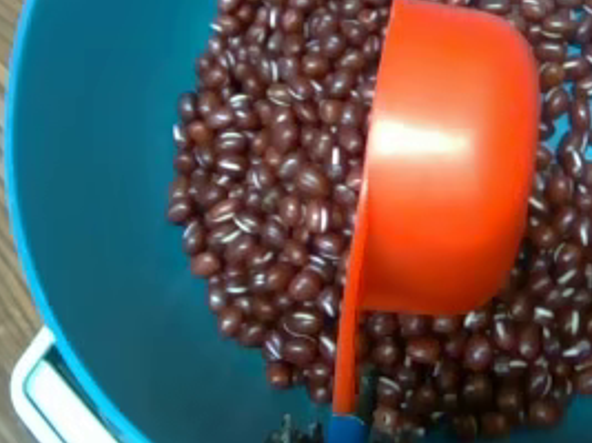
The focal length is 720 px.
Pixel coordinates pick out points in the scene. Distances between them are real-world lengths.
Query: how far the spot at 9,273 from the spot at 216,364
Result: It's about 0.140 m.
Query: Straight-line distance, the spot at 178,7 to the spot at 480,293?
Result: Approximately 0.108 m.
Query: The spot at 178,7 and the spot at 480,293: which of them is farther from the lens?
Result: Farther: the spot at 178,7
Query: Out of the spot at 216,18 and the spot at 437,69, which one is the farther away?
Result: That would be the spot at 216,18.
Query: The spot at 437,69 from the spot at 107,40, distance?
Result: 0.087 m
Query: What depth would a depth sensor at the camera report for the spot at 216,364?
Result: The camera is 0.162 m from the spot at 216,364.
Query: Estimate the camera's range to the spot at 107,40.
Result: Roughly 0.171 m from the viewpoint.
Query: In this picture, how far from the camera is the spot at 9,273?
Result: That's 0.271 m.
